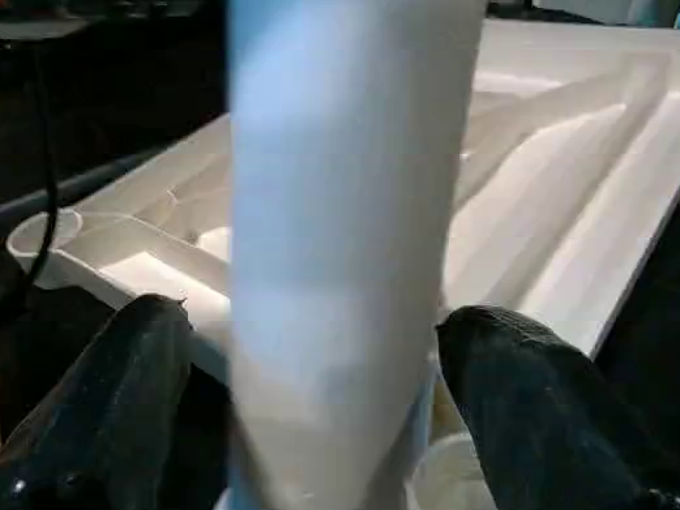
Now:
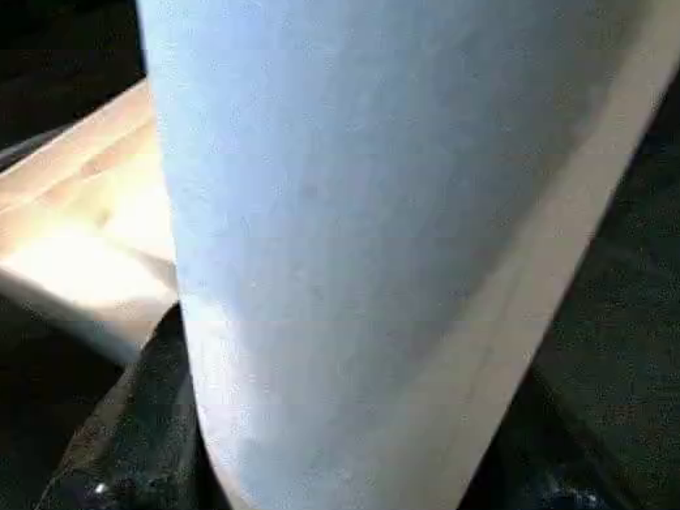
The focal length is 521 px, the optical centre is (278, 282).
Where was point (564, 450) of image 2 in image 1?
on the gripper
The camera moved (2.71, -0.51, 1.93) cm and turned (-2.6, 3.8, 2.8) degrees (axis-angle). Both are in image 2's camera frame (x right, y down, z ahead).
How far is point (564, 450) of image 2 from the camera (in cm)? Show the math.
Same point in image 1: it moves with the camera, so can't triangulate
Depth by eye ≈ 6.3 cm
